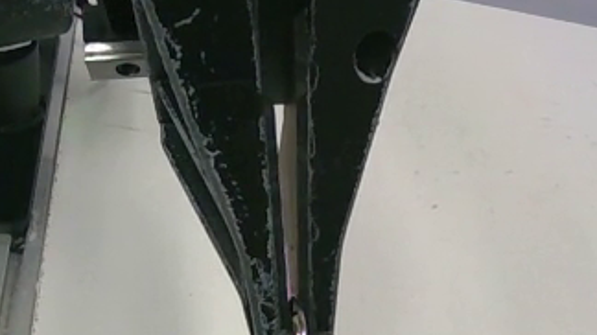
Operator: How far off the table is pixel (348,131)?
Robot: Around 28.0 cm
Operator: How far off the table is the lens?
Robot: Around 36.8 cm
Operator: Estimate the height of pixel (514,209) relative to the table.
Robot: Around 0.0 cm
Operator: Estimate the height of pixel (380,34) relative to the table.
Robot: Around 29.7 cm
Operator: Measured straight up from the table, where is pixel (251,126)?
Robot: Around 27.8 cm
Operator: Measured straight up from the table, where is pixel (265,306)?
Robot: Around 24.5 cm
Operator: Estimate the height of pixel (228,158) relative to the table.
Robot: Around 27.1 cm
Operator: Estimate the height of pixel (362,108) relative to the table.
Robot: Around 28.4 cm
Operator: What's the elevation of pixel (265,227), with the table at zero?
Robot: Around 26.1 cm
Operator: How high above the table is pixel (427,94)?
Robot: Around 0.0 cm
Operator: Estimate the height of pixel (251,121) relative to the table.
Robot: Around 27.8 cm
